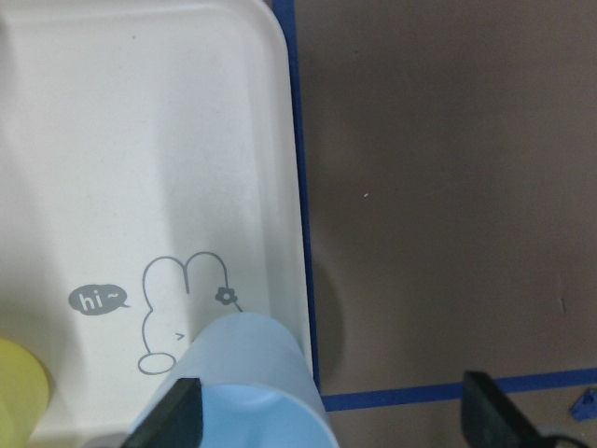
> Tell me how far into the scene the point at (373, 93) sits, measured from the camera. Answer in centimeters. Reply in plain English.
The camera is separated from the point at (373, 93) by 20.6cm.
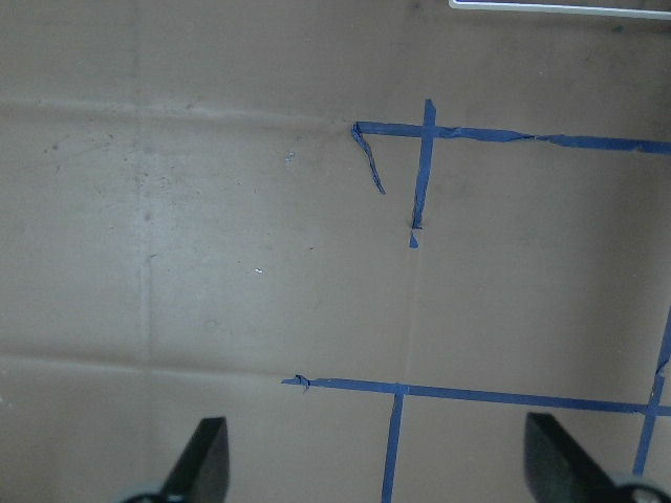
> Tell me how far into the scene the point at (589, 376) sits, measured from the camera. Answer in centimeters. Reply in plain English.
The camera is separated from the point at (589, 376) by 46.0cm.
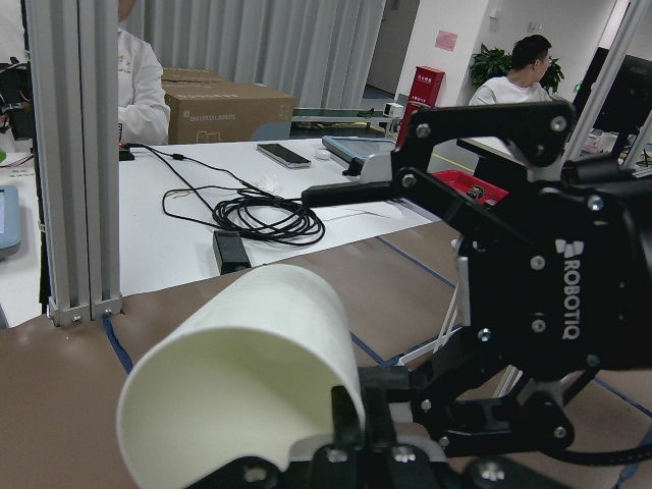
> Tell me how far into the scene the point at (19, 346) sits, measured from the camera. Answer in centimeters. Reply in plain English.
The camera is separated from the point at (19, 346) by 46.0cm.
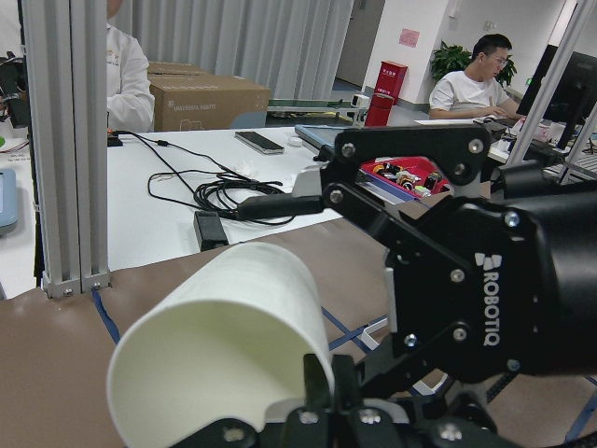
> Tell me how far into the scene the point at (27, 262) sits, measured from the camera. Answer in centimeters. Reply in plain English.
The camera is separated from the point at (27, 262) by 65.0cm.
